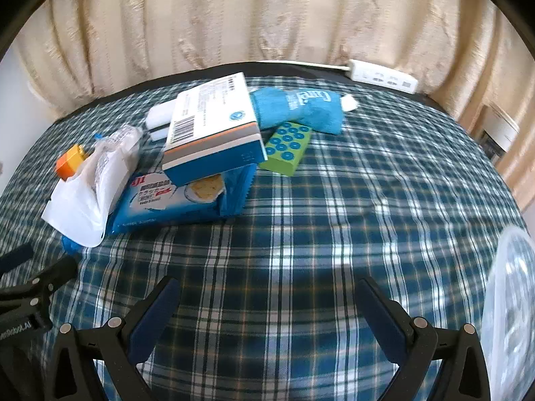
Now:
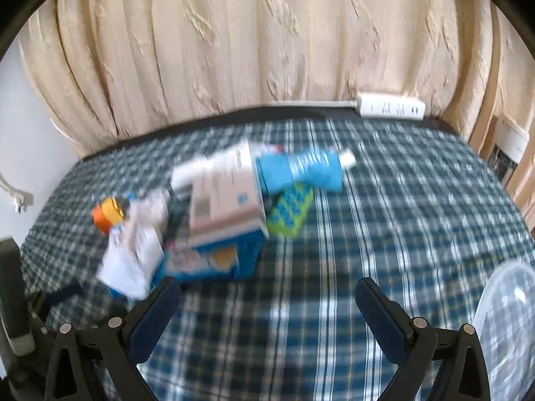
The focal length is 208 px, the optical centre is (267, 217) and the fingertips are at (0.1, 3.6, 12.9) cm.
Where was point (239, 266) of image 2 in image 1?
[226, 199]
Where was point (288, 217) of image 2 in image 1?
[285, 150]
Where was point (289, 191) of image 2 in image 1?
[284, 126]
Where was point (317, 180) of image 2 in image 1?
[316, 117]
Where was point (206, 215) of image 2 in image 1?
[188, 135]
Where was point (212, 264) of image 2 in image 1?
[191, 196]
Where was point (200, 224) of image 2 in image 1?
[179, 144]
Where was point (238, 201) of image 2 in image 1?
[231, 118]
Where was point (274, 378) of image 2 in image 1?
[280, 352]
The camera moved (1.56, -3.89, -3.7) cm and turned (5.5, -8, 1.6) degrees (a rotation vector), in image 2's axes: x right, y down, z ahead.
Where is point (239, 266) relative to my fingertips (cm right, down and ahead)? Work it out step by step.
Same point in image 1: (226, 199)
Lens distortion: small
With the camera's turn undone = (226, 199) rotated by (-5.5, 8, -1.6) degrees = (255, 220)
Shift in y = 220 - 266 = -46 px
Pixels from centre = 220 - 217 = 3 px
Depth = (focal length · move down - pixels from centre · move ahead) / shift = (208 · (-3.89) - 3 · (-3.7)) / (-46) = (-809.12 - (-11.1)) / (-46) = -798.02 / (-46) = 17.3 cm
Right of the camera = (x - centre x) · depth / focal length = (239 - 267) · 17.3 / 208 = -2.3 cm
Down from the camera = (y - centre y) · depth / focal length = (266 - 217) · 17.3 / 208 = 4.1 cm
From the fingertips = (right, down, depth) - fingertips = (-2.3, 4.1, 17.3) - (0.1, 3.6, 12.9) = (-2.4, 0.5, 4.4) cm
Between the fingers? no
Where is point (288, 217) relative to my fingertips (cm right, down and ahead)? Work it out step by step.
Same point in image 1: (285, 150)
Lens distortion: small
With the camera's turn undone = (285, 150) rotated by (-5.5, 8, -1.6) degrees = (312, 169)
Shift in y = 169 - 217 = -48 px
Pixels from centre = 169 - 217 = -48 px
Depth = (focal length · move down - pixels from centre · move ahead) / shift = (208 · (-3.89) - (-48) · (-3.7)) / (-48) = (-809.12 - 177.6) / (-48) = -986.72 / (-48) = 20.6 cm
Right of the camera = (x - centre x) · depth / focal length = (288 - 267) · 20.6 / 208 = 2.1 cm
Down from the camera = (y - centre y) · depth / focal length = (217 - 217) · 20.6 / 208 = 0.0 cm
From the fingertips = (right, down, depth) - fingertips = (2.1, 0.0, 20.6) - (0.1, 3.6, 12.9) = (2.0, -3.6, 7.7) cm
Between the fingers? no
